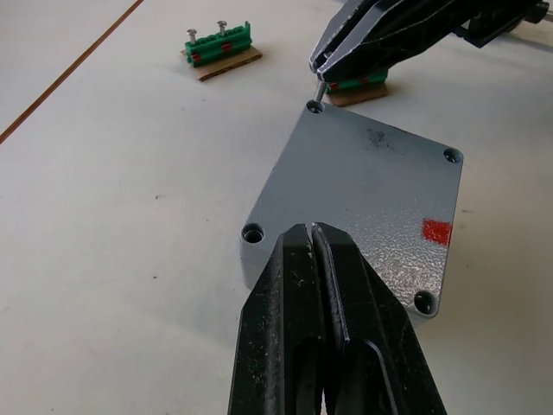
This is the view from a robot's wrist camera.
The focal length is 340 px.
Need to know the nearer one: the lid at (363, 207) or the small screw at (319, 91).
Answer:
the lid
Is the separation between the surface at (219, 323) and the camera under 0.2 m?
Answer:
yes
Tell me the distance from the viewpoint to the surface at (231, 308). Report lengths in meters.
Answer:
about 0.160 m
